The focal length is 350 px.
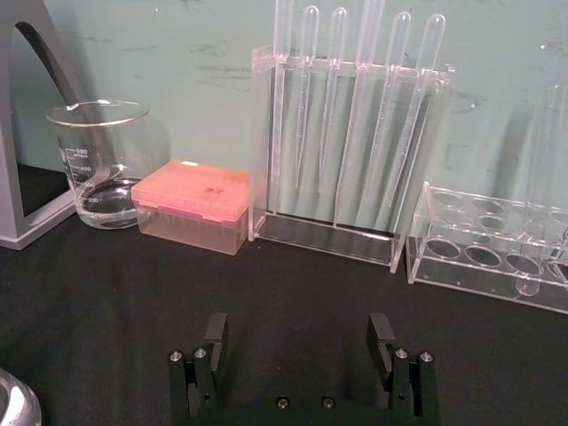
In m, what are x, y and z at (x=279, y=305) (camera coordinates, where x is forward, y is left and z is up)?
(0.295, 0.002, -0.078)

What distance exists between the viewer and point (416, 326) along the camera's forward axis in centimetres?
28.3

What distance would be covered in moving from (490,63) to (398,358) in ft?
0.920

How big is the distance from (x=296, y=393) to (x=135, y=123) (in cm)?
27.7

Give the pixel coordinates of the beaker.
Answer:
(106, 159)

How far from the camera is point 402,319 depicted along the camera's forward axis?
289 mm

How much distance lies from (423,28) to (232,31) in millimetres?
176

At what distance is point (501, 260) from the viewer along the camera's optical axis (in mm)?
320

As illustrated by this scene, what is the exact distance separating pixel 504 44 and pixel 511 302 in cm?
22.2

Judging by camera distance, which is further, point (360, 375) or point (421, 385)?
point (360, 375)

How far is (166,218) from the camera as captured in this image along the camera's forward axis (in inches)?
13.91

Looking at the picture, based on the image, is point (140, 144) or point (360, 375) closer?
point (360, 375)

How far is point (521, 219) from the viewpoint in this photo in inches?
12.91

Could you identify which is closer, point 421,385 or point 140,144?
point 421,385

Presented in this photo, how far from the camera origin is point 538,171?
329 mm

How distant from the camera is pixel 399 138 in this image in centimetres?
34.2

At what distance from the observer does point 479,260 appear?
1.051 ft

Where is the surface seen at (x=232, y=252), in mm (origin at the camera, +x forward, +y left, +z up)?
(350, 49, -39)
